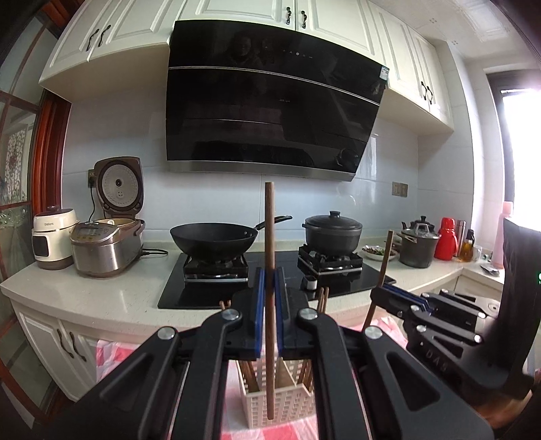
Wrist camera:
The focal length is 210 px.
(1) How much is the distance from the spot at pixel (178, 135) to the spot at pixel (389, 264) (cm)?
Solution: 107.4
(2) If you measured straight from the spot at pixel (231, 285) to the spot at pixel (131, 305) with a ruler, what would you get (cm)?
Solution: 32.0
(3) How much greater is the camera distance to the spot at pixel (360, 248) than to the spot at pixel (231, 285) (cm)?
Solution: 43.4
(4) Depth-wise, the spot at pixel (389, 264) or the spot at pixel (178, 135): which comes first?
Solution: spot at pixel (178, 135)
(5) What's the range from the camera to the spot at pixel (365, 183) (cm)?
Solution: 117.4
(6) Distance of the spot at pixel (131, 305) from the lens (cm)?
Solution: 44.5
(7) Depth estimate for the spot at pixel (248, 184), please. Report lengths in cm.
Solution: 99.7
